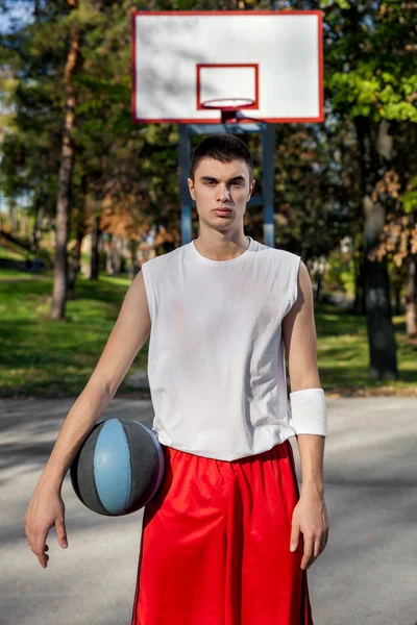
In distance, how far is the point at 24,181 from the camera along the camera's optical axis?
38.2 metres

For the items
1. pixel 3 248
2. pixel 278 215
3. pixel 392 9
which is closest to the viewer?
pixel 392 9

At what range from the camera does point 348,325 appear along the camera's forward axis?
39.0 metres

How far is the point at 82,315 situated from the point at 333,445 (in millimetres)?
21274

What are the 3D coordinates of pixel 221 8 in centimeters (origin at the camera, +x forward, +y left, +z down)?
(1978, -29, -668)

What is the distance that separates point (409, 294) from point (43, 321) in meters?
14.0

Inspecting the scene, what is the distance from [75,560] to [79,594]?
636 millimetres

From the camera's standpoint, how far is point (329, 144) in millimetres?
26875

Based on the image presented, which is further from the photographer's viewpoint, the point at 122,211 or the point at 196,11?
the point at 122,211

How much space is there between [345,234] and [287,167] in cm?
695

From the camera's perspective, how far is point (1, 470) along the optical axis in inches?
324

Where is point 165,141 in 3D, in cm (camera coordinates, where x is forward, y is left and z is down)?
(2881, 138, -549)

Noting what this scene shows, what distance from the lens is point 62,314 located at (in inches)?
1118

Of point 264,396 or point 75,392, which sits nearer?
point 264,396

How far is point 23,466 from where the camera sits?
8406mm

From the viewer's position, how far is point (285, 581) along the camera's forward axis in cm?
254

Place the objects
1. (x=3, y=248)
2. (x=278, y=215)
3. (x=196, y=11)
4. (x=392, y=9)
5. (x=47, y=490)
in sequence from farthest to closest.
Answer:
(x=3, y=248)
(x=278, y=215)
(x=392, y=9)
(x=196, y=11)
(x=47, y=490)

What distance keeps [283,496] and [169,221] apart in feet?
94.0

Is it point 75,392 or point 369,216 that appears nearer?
point 75,392

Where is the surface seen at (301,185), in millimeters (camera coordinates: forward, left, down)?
(24469, -2536, -3443)

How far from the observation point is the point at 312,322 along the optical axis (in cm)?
261

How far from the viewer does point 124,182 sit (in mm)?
28812

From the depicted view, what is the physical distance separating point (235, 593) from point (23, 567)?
324 cm
